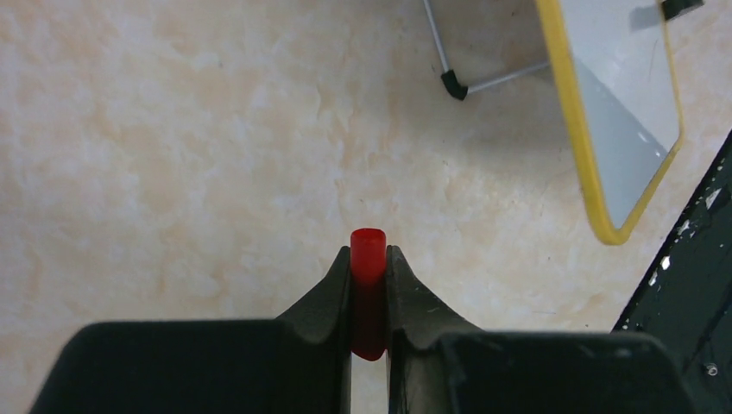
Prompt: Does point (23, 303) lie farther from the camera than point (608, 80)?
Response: yes

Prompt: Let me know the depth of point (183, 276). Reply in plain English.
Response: That's 34.9 centimeters.

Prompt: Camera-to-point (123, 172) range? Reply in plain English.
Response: Roughly 33.7 centimeters.

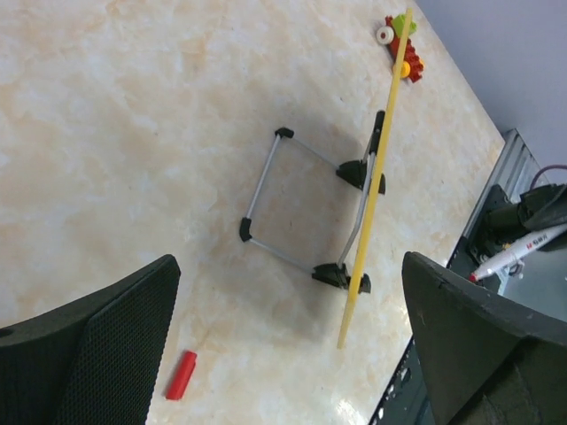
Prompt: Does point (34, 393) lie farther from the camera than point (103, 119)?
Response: no

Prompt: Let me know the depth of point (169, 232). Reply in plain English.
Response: That's 37.0 centimeters.

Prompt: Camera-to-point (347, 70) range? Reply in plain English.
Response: Roughly 58.4 centimeters.

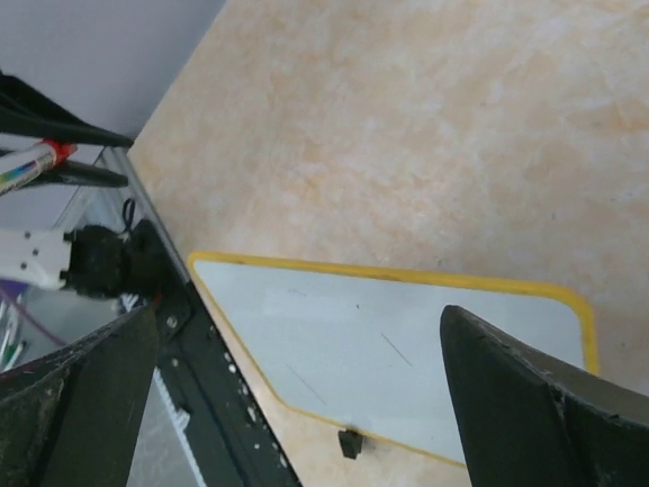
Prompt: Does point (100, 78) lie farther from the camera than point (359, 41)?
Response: yes

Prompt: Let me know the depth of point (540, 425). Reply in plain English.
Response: That's 8.6 centimeters.

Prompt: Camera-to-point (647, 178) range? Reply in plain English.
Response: Roughly 37.8 centimeters.

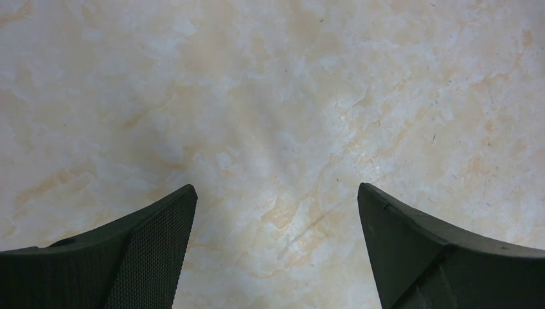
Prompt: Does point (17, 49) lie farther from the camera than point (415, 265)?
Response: yes

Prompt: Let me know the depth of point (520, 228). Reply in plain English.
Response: That's 33.2 centimeters.

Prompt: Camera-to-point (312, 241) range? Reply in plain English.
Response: Roughly 29.2 centimeters.

